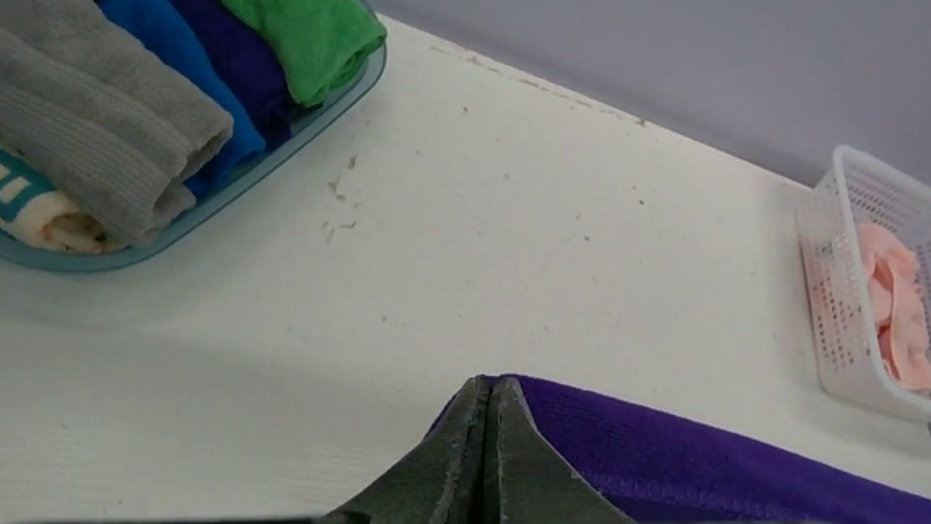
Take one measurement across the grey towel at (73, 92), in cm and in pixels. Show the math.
Actual size ≈ 9.1 cm
Opposite edges: (22, 154), (125, 31)
Size in pixels = √((125 - 22)² + (154 - 31)²) = 160 px
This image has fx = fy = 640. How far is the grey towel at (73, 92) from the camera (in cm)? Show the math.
Distance from the camera = focal length × actual size / size in pixels = 640 × 9.1 / 160 = 36.4 cm
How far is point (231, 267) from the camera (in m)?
0.49
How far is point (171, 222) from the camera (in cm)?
41.6
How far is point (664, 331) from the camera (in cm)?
68.4
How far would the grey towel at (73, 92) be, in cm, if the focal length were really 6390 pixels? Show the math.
Distance from the camera = focal length × actual size / size in pixels = 6390 × 9.1 / 160 = 363.4 cm
